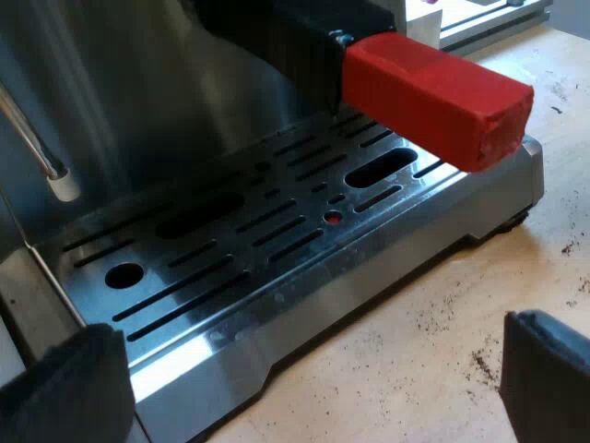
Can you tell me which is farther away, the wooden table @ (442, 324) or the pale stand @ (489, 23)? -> The pale stand.
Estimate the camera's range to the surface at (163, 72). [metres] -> Approximately 0.306 m.
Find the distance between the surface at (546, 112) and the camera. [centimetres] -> Approximately 50.6 cm.
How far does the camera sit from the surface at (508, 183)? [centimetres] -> Approximately 35.2 cm.
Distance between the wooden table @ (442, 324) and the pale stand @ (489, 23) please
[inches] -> Approximately 15.9 in.
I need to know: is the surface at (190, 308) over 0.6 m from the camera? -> No.
